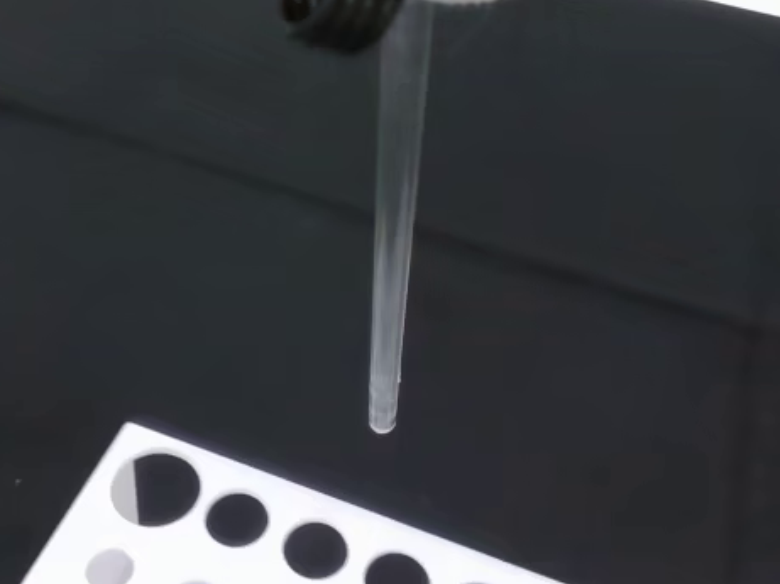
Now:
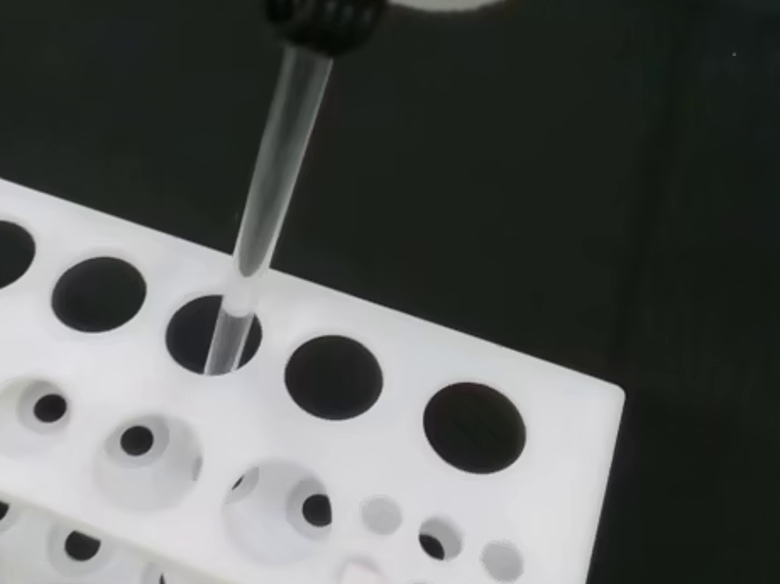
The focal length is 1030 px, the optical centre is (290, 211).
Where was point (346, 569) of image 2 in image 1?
out of view
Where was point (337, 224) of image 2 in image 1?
[502, 511]
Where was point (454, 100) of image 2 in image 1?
[579, 408]
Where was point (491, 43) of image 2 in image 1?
[602, 359]
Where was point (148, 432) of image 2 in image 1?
out of view
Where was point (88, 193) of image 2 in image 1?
[306, 479]
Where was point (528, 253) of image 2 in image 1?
[655, 539]
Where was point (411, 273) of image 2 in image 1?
[566, 554]
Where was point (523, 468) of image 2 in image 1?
out of view
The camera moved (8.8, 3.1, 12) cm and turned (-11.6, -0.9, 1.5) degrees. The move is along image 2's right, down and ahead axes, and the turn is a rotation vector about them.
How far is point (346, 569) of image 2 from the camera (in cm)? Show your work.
In image 1: out of view, so can't triangulate
Estimated depth ≈ 20.5 cm
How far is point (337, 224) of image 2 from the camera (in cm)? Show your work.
In image 1: (502, 511)
Lens distortion: small
With the camera's turn undone = (502, 511) rotated by (11.6, 0.9, -1.5) degrees = (516, 290)
Parallax in x = 516 − 337 = 179 px
Pixels from centre = 516 − 290 = 226 px
Depth = (focal length × move right − pixels from centre × move ahead) ÷ parallax = (1030 × 8.8 − 226 × 12) ÷ 179 = (9064 − 2712) ÷ 179 = 6352 ÷ 179 = 35.5 cm
